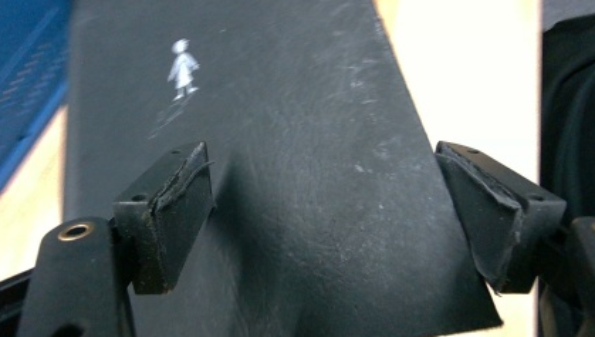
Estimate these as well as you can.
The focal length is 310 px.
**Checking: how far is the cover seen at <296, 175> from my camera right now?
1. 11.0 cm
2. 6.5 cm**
1

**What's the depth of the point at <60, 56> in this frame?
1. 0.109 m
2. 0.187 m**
2

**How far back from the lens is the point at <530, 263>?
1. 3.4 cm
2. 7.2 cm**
2

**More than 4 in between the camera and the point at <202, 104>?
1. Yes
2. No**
1

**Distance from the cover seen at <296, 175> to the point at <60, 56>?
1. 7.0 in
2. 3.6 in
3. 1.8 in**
1

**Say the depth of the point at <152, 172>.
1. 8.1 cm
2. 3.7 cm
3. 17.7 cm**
1

